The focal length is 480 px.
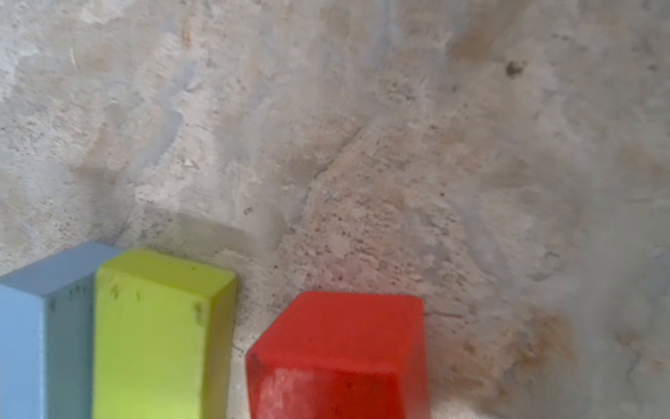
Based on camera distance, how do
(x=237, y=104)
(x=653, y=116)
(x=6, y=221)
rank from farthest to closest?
(x=6, y=221), (x=237, y=104), (x=653, y=116)

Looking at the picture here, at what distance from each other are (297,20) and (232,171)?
3.7 cm

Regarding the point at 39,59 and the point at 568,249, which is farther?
the point at 39,59

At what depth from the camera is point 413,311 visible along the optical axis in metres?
0.10

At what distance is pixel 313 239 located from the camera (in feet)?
0.37

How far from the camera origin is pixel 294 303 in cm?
10.7

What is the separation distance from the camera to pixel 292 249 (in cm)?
11.5

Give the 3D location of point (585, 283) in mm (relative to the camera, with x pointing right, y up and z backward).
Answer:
(49, -14, -97)

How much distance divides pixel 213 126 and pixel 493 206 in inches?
2.59

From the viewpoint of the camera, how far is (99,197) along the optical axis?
0.13 metres

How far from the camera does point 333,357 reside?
0.280 ft

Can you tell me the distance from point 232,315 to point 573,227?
0.08m

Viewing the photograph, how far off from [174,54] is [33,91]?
0.150 feet

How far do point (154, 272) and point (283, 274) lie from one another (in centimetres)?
3.0

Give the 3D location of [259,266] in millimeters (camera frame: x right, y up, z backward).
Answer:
(-19, -13, -119)

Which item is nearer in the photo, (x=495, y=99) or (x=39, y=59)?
(x=495, y=99)

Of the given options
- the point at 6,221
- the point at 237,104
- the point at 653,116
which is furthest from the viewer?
the point at 6,221

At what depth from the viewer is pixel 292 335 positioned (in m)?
0.09

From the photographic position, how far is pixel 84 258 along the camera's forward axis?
12.1 cm

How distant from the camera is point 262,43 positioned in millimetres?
106

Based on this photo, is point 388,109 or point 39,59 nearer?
point 388,109

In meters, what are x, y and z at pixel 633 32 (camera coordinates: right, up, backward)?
(0.053, 0.029, -0.085)
